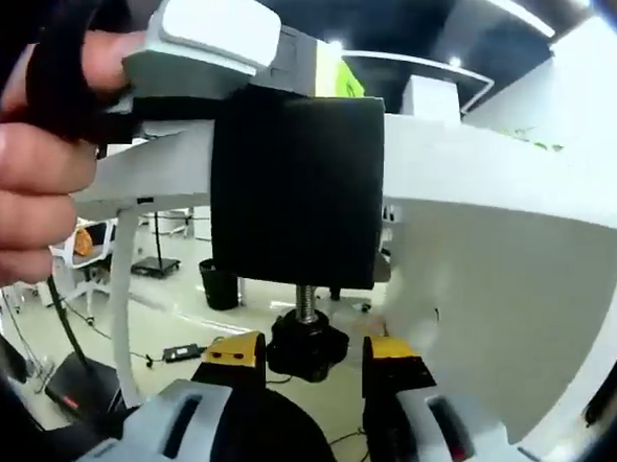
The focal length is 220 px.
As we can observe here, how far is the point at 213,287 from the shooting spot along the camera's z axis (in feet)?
4.330

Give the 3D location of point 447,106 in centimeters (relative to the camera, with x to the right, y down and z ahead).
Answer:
(198.2, -181.2, 234.2)

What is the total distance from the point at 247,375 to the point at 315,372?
0.117 feet

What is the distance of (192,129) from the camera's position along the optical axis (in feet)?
0.202

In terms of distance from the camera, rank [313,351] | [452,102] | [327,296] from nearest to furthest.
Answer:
[313,351]
[327,296]
[452,102]

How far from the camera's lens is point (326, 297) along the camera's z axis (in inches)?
58.00

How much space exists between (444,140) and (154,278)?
7.428 ft

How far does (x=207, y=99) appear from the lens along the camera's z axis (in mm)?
52

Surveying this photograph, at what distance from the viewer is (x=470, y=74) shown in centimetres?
190.9

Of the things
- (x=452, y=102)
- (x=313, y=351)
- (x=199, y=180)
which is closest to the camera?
(x=199, y=180)

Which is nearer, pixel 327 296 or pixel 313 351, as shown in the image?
pixel 313 351

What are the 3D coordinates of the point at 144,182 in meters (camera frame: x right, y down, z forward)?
(-0.066, -0.019, 0.069)

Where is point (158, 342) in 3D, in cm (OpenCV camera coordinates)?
(-83.7, 61.5, 89.6)

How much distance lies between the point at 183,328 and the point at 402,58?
373.8 cm

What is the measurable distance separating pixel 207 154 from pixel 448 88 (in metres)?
3.723

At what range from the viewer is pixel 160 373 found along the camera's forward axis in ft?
2.193

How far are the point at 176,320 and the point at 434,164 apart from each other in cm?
153.2

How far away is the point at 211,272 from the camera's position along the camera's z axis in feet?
4.239

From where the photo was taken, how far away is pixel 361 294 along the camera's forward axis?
152.0cm

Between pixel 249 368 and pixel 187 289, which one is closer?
pixel 249 368

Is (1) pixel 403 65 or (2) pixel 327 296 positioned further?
(1) pixel 403 65

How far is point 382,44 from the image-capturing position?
80.99 inches

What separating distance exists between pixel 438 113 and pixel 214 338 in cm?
352.6
